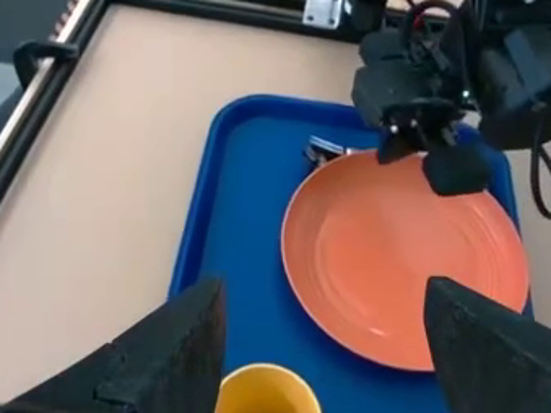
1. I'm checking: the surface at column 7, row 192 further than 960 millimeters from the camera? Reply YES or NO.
NO
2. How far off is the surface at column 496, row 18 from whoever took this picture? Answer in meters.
0.384 meters
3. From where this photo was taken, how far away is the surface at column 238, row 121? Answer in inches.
28.0 inches
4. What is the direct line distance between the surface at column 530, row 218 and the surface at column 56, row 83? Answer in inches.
25.5 inches
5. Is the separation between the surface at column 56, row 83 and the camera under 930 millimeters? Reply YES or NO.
YES
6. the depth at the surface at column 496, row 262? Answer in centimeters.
59.5 centimeters
